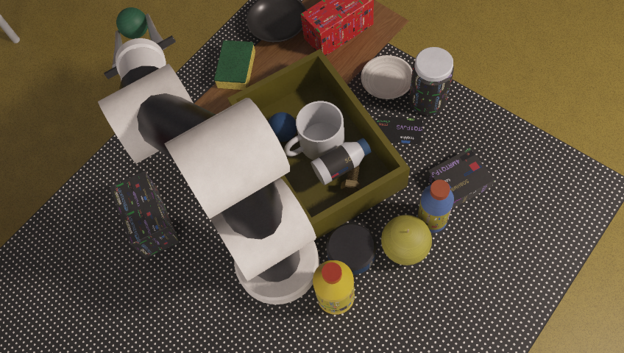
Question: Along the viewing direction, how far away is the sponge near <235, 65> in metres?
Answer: Approx. 1.23 m.

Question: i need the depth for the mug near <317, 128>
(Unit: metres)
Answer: Approx. 1.18 m.

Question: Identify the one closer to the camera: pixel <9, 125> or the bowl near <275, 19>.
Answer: The bowl near <275, 19>.

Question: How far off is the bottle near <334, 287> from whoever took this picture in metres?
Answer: Approx. 0.93 m.

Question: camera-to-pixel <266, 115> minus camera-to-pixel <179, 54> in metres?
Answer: Approx. -1.07 m.

